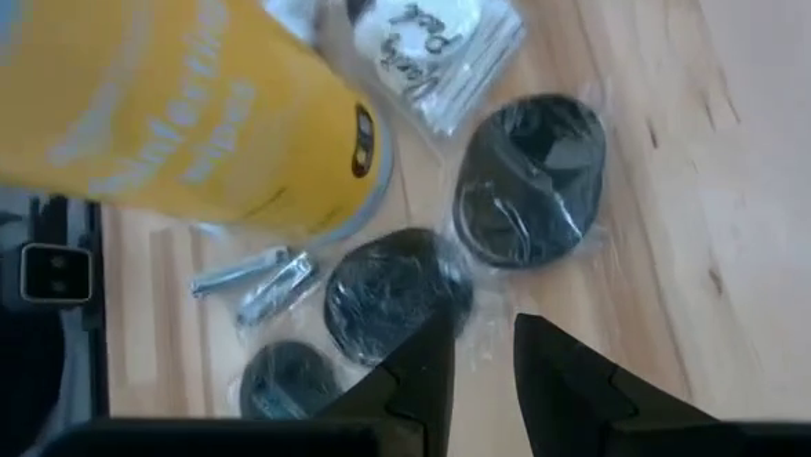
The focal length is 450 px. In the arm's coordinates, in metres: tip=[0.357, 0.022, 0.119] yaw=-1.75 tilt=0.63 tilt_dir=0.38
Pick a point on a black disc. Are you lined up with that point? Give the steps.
Black disc: at (531, 173)
Where the gripper would land if lowered straight down: (557, 326)
Error right in the picture ≈ -0.006 m
Error up in the picture ≈ 0.075 m
Picture right, in the arm's axes = (cos(yaw), sin(yaw)) = (cos(-1.75), sin(-1.75)) = (-0.178, -0.984)
Picture up, in the arm's axes = (-sin(yaw), cos(yaw)) = (0.984, -0.178)
Move = error right * picture right + error up * picture up = -0.006 * (-0.178, -0.984) + 0.075 * (0.984, -0.178) = (0.075, -0.007) m
New position = tip + move = (0.357, 0.022) + (0.075, -0.007) = (0.432, 0.015) m
Distance to move = sqrt(0.075^2 + (-0.007)^2) = 0.075 m
Lined up (within 0.02 m)? 0.075 >= 0.02, so no
